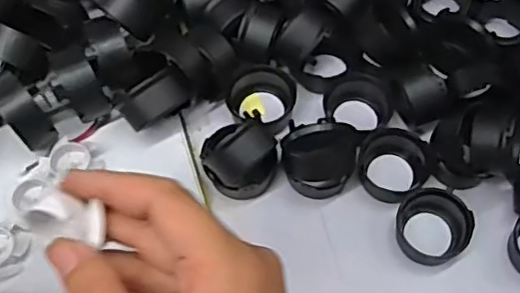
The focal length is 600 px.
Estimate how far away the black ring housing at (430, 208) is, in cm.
43.7
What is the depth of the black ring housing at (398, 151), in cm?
45.3
